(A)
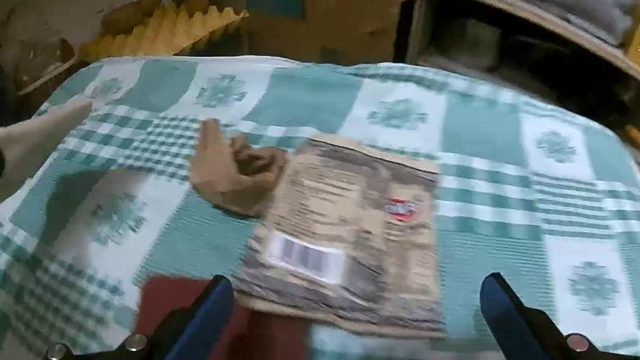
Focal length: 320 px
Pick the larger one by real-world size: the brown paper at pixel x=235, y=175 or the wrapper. The wrapper
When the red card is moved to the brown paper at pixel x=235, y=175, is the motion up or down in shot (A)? Up
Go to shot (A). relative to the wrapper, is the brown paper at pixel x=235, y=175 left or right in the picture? Left
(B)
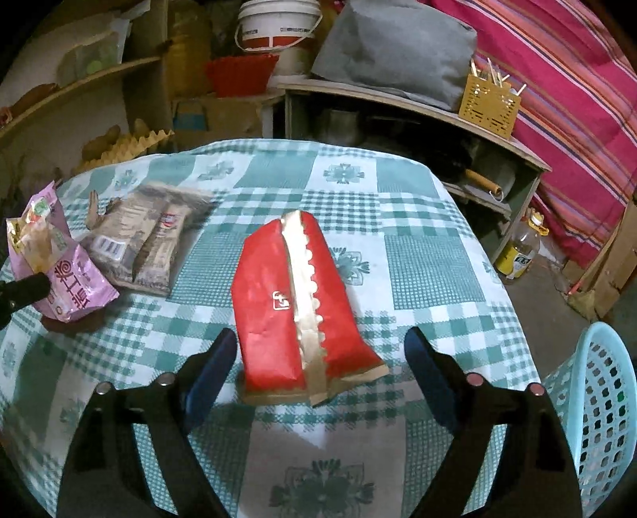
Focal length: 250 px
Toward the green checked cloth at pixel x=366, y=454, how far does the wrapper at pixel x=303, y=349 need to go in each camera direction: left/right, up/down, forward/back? Right by 3.0 cm, down by 5.7 cm, back by 1.2 cm
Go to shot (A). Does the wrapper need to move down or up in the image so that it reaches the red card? Down
